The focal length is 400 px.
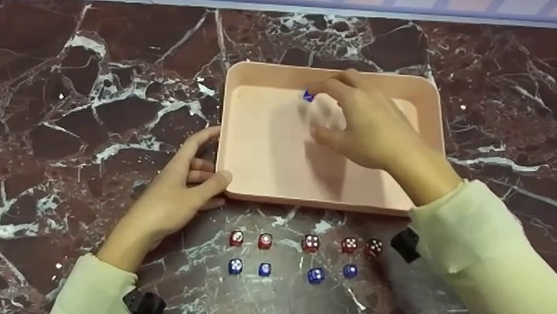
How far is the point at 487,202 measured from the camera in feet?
1.236

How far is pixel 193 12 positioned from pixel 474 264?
1.638 feet

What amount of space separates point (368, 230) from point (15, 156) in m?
0.458

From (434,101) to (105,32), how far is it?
1.525 ft

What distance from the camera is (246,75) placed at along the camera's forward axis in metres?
0.570

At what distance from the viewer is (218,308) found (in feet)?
1.446

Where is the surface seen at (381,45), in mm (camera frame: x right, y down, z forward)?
(146, -160, 643)

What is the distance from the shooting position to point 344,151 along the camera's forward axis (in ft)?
1.483

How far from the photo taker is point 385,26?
0.661m

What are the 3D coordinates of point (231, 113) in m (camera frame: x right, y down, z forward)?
(-0.064, -0.059, 0.554)

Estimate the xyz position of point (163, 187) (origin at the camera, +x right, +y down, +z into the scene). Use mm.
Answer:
(-119, 31, 406)

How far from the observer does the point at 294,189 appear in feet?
1.698

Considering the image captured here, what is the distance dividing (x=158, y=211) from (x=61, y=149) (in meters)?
0.211

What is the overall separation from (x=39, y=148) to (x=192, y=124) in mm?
205

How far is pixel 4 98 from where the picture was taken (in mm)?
514

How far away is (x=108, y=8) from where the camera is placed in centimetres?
60.2

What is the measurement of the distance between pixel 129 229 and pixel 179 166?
3.81 inches

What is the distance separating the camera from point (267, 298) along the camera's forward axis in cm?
45.5
